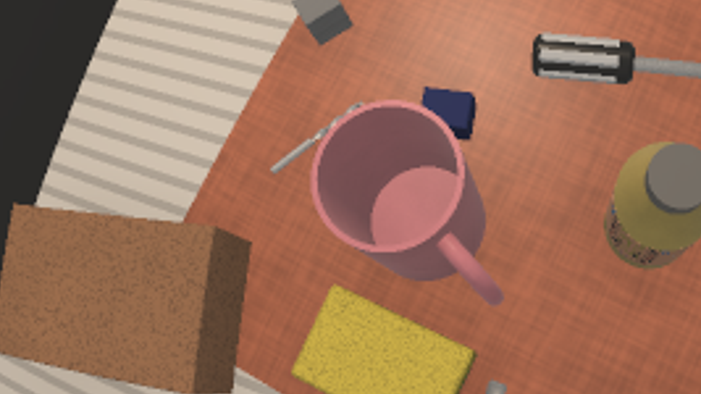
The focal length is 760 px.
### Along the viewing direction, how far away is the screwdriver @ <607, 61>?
421 millimeters

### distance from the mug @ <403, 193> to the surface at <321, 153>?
112 millimeters

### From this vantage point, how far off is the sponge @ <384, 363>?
416 millimeters

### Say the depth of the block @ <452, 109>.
441 millimeters

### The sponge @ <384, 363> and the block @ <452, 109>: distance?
151 millimeters

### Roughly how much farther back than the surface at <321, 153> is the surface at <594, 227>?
71 millimeters

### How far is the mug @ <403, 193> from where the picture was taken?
460 millimeters

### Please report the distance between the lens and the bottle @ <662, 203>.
310 millimeters

